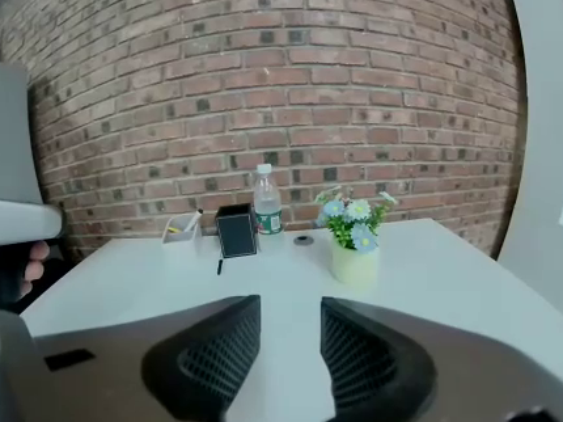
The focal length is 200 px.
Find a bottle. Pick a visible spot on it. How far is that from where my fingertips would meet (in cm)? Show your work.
Where the fingertips would meet: pixel (280, 297), depth ≈ 10.7 cm
Bottle: pixel (267, 197), depth ≈ 44.9 cm
Ahead = object depth − fingertip depth = 44.9 − 10.7 = 34.2 cm
Right of the fingertips ≈ -5.1 cm
Down from the fingertips ≈ -7.0 cm
Distance = √(ahead² + right² + down²) = √(34.2² + (-5.1)² + (-7.0)²) = 35.3 cm
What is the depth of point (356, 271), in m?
0.365
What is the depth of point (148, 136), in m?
0.516
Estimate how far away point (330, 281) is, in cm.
39.7
